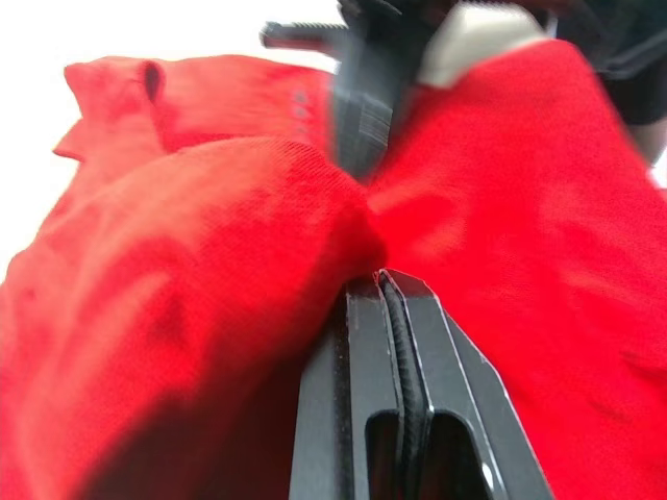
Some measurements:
(1) How much deeper does the point at (384,163) sit in the image than the point at (204,265)?
1: 1.8 centimetres 2: 3.7 centimetres 3: 0.9 centimetres 4: 7.7 centimetres
Solution: 4: 7.7 centimetres
(2) Quick one: the point at (367,341) nearer the lens than the point at (353,64)?
1: No 2: Yes
Solution: 2: Yes
(3) So how far away from us is the point at (225,201) in this picture?
1: 11.9 centimetres 2: 6.4 centimetres
Solution: 2: 6.4 centimetres
(4) Please determine how far apart the point at (204,265) and the point at (384,163) are.
1: 15.2 centimetres 2: 9.0 centimetres 3: 5.4 centimetres
Solution: 2: 9.0 centimetres
(5) What's the 3D distance the point at (233,189) to the point at (225,201)?
Solution: 0.3 centimetres.
(6) What's the as-the-crow-flies distance from the point at (353,64) to the point at (367,341)?
1: 6.1 centimetres 2: 11.1 centimetres
Solution: 2: 11.1 centimetres
